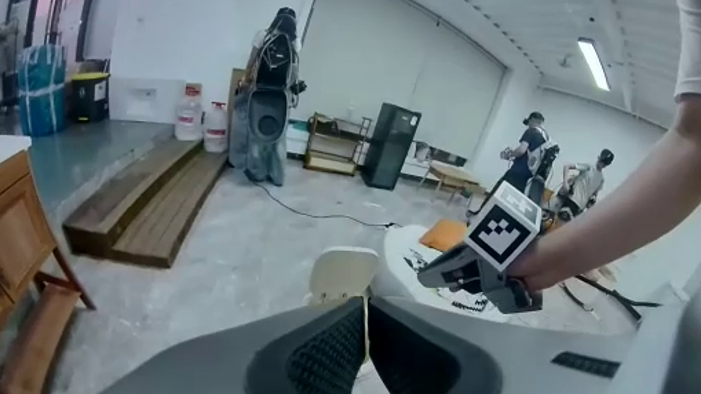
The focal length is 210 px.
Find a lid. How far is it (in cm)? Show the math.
Location: (342, 273)
Opposite edges: (311, 276), (377, 272)
Apparent size = sqrt((377 - 311)^2 + (276 - 272)^2) = 66 px
Actual size ≈ 19.4 cm
Depth = focal length * actual size / apparent size = 210 * 19.4 / 66 = 61.7 cm
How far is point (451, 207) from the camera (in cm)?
299.6
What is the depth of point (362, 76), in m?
2.617
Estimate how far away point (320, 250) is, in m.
1.387
